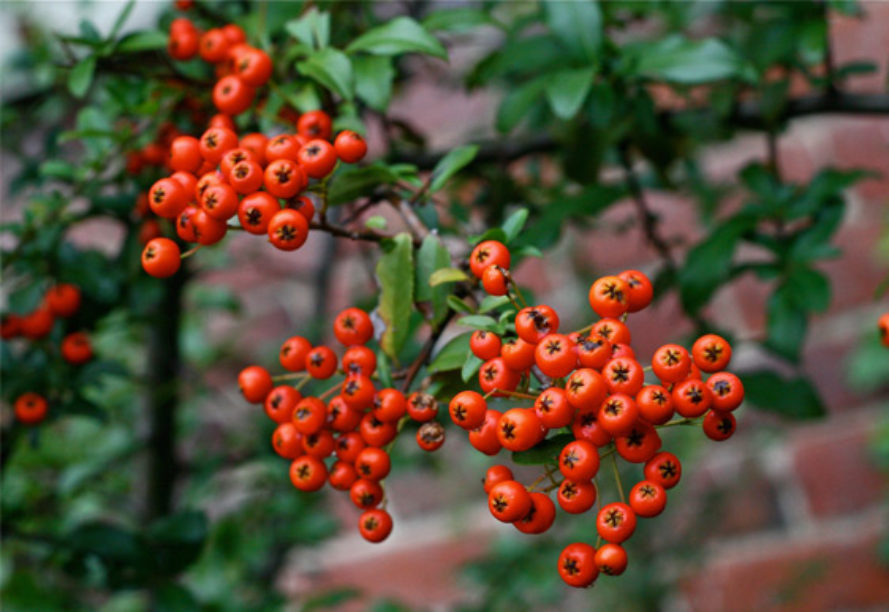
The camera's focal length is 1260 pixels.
The red brick located at 837,467 appears at a camera distance of 0.859 m.
